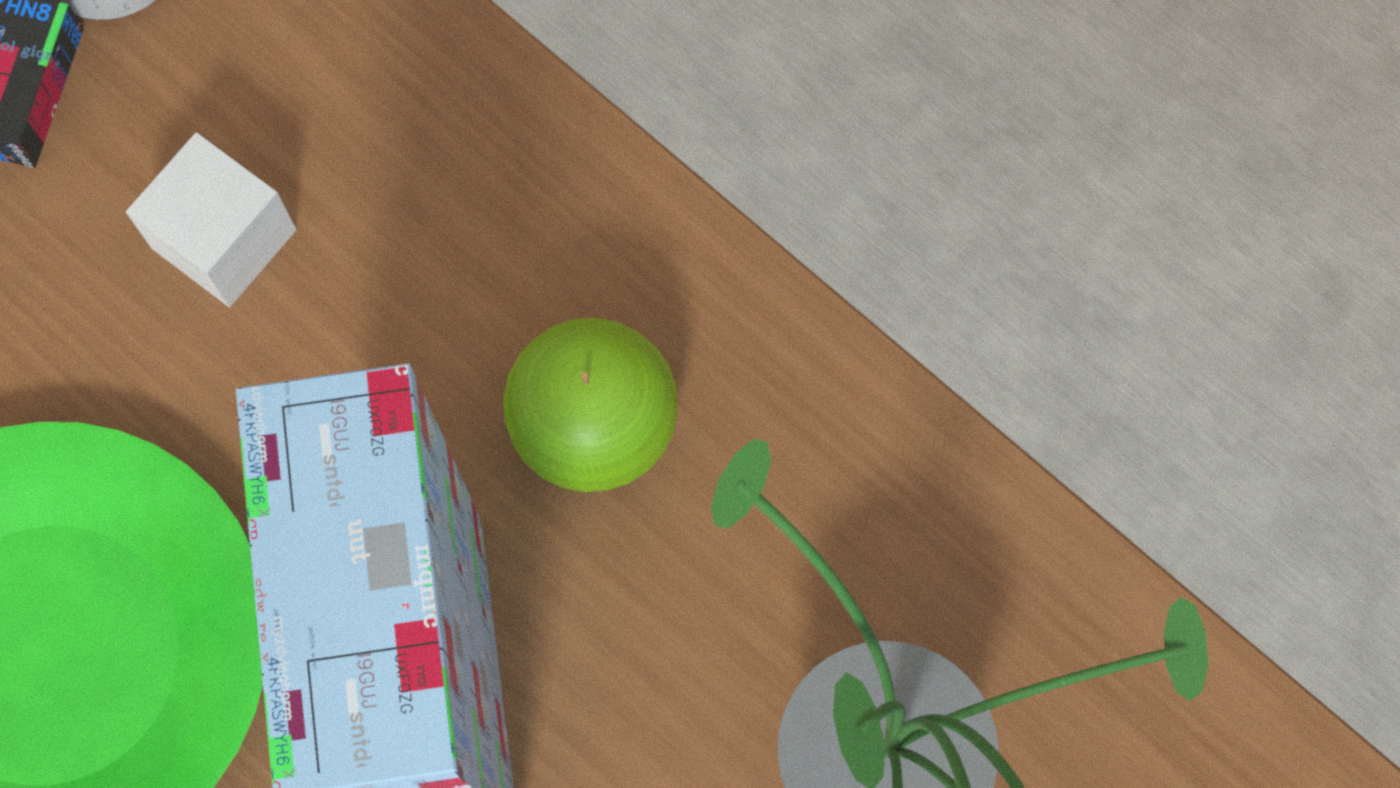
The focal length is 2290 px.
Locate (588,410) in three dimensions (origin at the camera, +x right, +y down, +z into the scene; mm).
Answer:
(-48, 7, 985)

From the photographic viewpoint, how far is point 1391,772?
1.006 m

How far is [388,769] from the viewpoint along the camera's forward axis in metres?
0.770

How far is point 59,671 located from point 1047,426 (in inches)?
38.68

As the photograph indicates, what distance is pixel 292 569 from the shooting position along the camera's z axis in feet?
2.593

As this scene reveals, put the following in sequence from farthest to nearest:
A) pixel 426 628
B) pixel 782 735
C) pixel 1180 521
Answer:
pixel 1180 521
pixel 782 735
pixel 426 628

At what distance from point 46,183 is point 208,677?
10.14 inches

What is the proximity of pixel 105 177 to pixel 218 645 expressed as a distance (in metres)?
0.239

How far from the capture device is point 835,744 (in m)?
0.932

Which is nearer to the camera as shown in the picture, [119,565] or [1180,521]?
[119,565]

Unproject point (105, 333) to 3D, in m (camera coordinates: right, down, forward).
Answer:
(-0.278, -0.028, 1.071)

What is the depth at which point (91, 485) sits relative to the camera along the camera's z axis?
103.9 cm

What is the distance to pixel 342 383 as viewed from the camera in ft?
2.654

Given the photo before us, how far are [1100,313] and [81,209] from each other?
3.211 feet

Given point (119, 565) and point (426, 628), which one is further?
point (119, 565)

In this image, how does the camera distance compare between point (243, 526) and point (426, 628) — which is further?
point (243, 526)

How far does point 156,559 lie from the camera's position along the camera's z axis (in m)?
1.035

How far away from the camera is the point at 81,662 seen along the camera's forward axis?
1.023 m

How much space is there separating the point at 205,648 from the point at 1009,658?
35.9cm

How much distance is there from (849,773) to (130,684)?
0.329 m

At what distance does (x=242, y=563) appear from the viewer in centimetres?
101.9

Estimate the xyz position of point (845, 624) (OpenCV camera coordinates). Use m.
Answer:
(0.065, 0.104, 1.028)

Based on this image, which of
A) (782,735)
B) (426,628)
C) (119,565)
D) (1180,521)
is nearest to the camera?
(426,628)
